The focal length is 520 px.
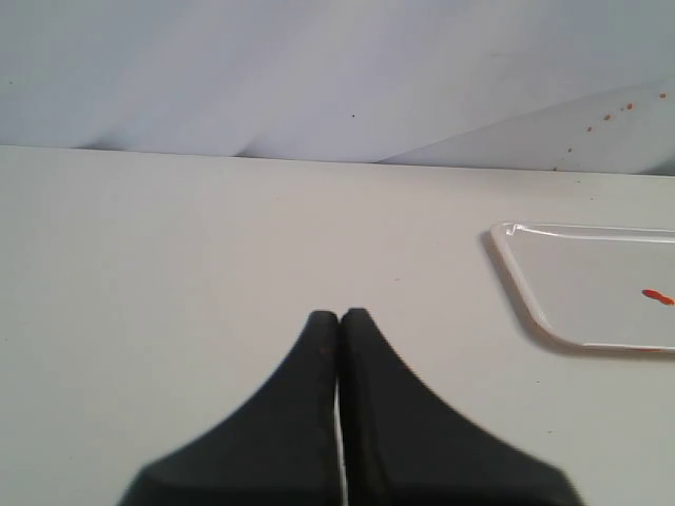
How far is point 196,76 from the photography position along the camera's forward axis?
2.120 feet

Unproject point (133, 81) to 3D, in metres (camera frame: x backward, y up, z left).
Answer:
(-0.649, 0.183, 0.251)

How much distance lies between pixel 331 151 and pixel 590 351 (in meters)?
0.414

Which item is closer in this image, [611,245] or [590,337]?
[590,337]

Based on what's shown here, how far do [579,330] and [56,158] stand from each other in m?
0.631

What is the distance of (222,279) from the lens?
45.6 cm

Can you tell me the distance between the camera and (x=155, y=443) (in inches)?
12.32

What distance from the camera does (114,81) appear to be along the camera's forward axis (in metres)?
0.648

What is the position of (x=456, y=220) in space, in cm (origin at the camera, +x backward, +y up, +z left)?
(-57.1, 0.9, -13.3)

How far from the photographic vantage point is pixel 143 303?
42.4 centimetres

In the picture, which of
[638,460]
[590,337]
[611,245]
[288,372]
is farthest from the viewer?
[611,245]

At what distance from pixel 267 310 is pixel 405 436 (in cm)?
36.3

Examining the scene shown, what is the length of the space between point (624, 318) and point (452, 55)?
14.35 inches

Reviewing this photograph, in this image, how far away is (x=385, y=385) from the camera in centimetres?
8.4

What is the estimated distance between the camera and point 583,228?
56.0 cm

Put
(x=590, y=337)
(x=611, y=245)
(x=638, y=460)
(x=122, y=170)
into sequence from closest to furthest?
(x=638, y=460) < (x=590, y=337) < (x=611, y=245) < (x=122, y=170)

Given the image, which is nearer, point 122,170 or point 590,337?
point 590,337

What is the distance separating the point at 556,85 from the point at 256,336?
19.79 inches

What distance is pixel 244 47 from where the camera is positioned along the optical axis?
63.0 cm

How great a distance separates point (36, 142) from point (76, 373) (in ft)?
1.486

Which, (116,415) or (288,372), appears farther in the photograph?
(116,415)

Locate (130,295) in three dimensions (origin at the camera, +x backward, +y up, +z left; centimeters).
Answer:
(-43.2, -5.5, 17.0)

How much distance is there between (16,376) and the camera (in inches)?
13.90
